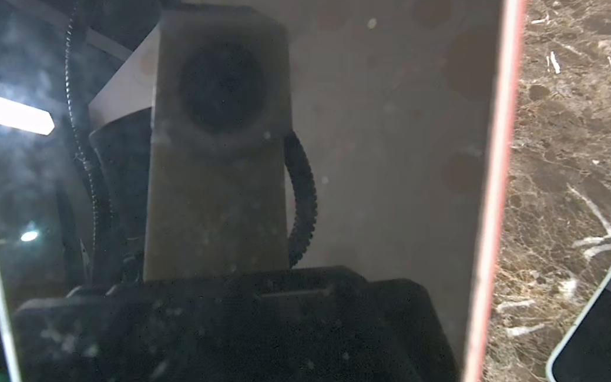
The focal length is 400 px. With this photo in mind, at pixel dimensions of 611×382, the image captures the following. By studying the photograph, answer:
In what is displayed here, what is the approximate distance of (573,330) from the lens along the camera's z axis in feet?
0.889

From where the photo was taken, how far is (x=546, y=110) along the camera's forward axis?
0.370 m

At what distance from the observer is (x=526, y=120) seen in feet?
1.216

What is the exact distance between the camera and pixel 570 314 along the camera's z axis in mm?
285

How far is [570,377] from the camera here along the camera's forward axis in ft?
0.852

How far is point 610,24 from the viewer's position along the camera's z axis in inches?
15.51

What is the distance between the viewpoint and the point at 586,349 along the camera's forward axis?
264 millimetres

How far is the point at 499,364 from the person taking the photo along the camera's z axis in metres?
0.282

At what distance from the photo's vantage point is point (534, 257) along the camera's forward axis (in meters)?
0.310
